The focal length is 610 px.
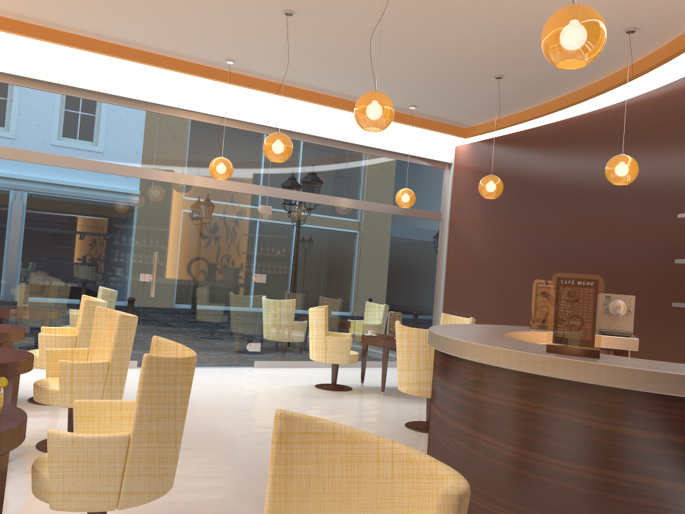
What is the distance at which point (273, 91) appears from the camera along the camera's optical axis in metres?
8.45

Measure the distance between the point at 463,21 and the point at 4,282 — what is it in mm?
5993

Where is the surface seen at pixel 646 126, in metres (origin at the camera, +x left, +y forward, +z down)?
(-3.48, 7.01, -1.49)

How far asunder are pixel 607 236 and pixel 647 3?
116 inches

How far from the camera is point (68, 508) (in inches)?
99.5

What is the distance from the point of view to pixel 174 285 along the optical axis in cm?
833

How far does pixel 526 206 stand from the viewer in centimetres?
894

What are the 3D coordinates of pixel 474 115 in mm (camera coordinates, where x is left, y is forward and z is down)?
(-1997, 9277, -2138)

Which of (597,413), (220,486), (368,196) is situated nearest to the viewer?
(597,413)

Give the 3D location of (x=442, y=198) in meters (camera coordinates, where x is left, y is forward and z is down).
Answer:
(-1.71, 10.53, -1.00)

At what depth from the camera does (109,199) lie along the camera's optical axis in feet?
26.0

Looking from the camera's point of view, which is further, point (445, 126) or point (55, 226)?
point (445, 126)

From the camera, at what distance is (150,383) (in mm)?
2599

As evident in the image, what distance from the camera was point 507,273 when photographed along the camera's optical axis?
9.19 metres

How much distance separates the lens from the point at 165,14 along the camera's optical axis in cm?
644

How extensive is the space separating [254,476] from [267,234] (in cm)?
516

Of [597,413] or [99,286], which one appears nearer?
[597,413]

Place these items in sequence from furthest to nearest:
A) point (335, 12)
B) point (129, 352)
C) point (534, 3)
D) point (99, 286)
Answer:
1. point (99, 286)
2. point (335, 12)
3. point (534, 3)
4. point (129, 352)

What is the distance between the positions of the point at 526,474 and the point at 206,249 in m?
6.27

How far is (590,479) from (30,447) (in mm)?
3792

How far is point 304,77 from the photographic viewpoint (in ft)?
26.6

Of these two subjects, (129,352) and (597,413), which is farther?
(129,352)

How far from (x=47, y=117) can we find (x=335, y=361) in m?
4.63
